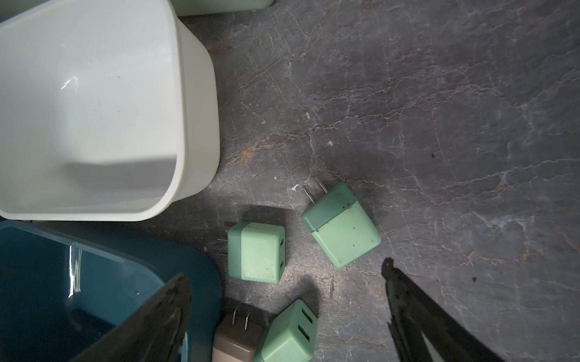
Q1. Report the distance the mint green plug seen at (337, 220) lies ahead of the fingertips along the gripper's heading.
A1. 5.7 centimetres

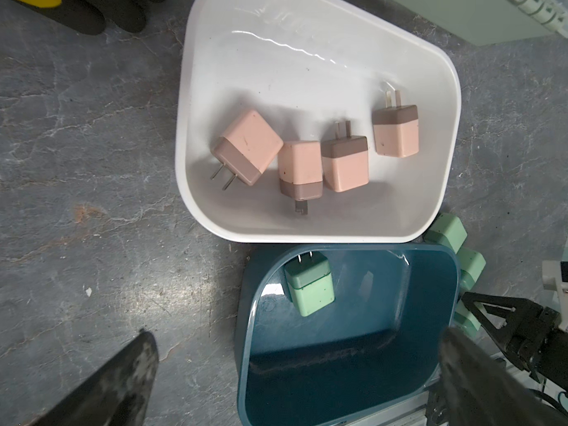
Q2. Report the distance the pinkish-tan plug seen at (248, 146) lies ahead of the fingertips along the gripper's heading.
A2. 15.1 centimetres

